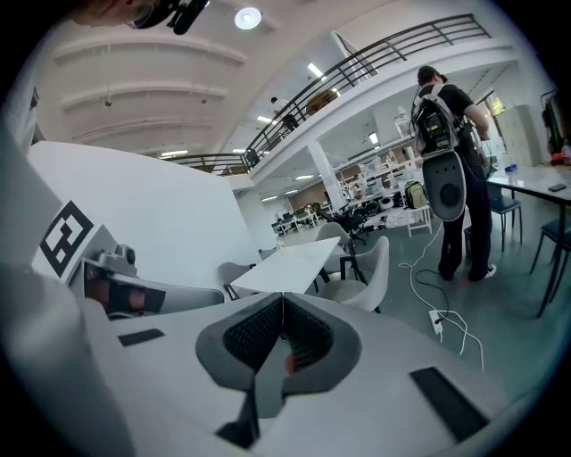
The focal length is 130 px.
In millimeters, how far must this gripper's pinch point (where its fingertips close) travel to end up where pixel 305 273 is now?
656

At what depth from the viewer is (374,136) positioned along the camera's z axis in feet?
9.941

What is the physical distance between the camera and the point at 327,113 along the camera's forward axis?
7.229 feet

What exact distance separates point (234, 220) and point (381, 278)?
6.847 ft

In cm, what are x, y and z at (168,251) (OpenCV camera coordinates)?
(-137.6, 28.4, 129.0)

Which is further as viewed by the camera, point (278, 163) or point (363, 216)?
point (278, 163)

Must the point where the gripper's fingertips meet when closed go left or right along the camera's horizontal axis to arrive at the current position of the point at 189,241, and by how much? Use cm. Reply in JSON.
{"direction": "left", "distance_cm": 121.5}

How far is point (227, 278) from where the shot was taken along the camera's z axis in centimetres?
161.8

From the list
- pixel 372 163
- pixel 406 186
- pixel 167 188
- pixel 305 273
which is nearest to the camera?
pixel 305 273

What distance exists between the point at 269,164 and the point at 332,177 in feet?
6.374

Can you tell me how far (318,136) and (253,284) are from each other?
311.0cm

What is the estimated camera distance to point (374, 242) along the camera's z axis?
86.00 inches

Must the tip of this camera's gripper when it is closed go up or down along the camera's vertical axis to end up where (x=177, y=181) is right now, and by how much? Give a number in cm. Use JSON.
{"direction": "up", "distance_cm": 70.1}

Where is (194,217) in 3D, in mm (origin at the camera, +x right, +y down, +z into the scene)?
(-1244, -136, 1647)

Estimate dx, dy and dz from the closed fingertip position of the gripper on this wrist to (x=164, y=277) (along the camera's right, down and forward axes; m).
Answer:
(-1.354, 0.512, 1.071)

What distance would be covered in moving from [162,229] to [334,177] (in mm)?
3169

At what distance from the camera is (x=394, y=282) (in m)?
1.142

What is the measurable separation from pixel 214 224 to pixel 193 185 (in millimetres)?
683

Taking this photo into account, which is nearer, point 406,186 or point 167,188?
point 167,188

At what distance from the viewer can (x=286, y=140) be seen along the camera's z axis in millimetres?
3055

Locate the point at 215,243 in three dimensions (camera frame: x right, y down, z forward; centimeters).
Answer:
(-98.4, 22.7, 178.6)

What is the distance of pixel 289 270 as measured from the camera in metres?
0.852

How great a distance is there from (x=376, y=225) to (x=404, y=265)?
1.836 meters

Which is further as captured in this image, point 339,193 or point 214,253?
point 339,193

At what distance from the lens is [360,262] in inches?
33.84

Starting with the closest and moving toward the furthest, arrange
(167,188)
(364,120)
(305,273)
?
(305,273) → (167,188) → (364,120)

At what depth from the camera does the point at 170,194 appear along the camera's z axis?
146.3 centimetres
